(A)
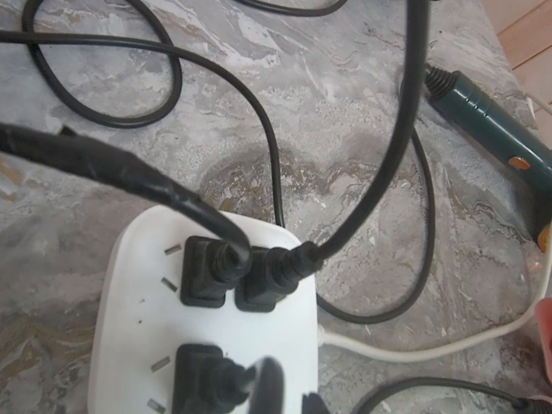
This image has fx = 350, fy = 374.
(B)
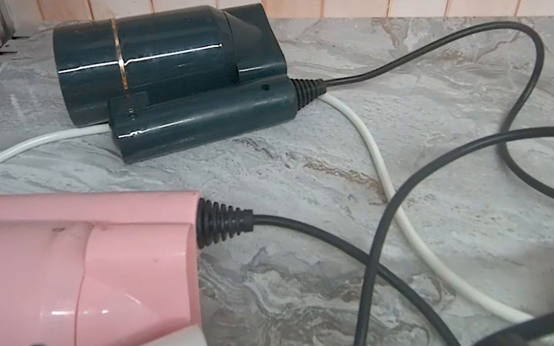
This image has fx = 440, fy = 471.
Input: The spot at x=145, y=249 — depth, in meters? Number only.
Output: 0.172
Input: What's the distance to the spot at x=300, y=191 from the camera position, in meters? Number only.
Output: 0.273
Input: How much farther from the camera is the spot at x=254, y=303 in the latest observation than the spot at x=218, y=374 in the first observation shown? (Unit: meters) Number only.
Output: 0.111
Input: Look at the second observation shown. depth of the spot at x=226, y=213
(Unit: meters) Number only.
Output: 0.235
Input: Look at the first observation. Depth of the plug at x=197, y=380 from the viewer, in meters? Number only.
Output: 0.117
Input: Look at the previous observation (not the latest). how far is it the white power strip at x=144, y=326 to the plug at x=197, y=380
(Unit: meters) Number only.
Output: 0.027
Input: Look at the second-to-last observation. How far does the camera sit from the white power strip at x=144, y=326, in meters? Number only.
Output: 0.124
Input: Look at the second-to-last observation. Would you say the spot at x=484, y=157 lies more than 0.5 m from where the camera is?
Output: Nope
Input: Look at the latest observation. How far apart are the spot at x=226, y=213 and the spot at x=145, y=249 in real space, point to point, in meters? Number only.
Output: 0.067
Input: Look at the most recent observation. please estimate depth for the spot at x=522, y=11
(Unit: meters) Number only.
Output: 0.453
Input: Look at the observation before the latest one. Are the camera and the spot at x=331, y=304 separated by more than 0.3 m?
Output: Nope
